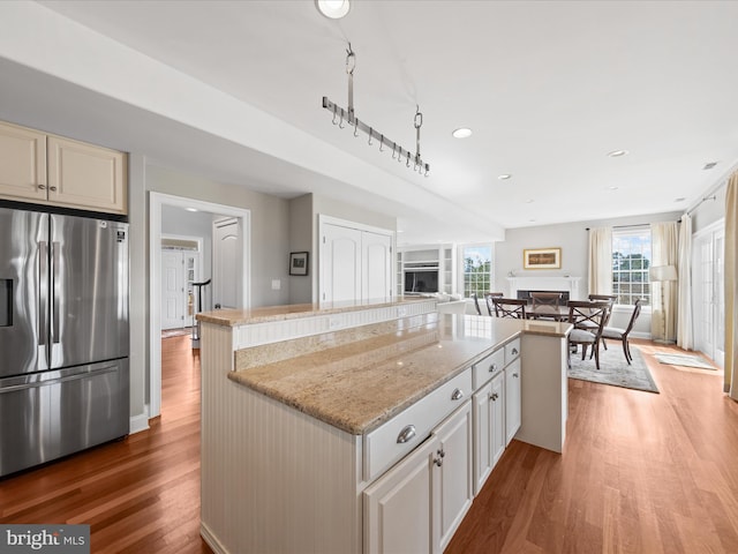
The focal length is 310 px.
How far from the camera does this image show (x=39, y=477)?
2035mm

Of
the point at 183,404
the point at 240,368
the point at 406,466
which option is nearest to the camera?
the point at 406,466

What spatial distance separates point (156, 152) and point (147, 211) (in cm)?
58

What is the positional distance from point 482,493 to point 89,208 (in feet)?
11.1

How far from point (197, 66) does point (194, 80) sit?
0.15 metres

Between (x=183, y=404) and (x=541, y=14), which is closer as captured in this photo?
(x=541, y=14)

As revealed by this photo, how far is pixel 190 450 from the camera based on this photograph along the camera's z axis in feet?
7.75

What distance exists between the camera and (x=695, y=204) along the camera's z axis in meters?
5.15

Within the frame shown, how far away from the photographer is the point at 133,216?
260 cm

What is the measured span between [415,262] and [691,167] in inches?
257

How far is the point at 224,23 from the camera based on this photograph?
5.22 ft

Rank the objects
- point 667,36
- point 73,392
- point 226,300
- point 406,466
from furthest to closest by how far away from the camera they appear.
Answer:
1. point 226,300
2. point 73,392
3. point 667,36
4. point 406,466

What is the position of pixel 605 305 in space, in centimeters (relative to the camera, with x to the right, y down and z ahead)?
(303, 36, 401)

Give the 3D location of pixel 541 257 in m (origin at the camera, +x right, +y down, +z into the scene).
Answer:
(4.12, -0.45, 7.47)

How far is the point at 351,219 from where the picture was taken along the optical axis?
4230mm

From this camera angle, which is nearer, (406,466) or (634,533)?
(406,466)

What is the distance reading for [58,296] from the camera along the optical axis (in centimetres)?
217

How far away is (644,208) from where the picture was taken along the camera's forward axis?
18.8 feet

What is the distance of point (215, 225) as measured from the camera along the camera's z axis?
4496 millimetres

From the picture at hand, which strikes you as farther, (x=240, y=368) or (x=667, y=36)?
(x=667, y=36)

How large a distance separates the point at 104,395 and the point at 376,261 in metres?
3.41

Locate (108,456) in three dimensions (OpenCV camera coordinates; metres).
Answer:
(-1.89, 1.31, 2.28)

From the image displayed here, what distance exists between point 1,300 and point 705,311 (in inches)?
324
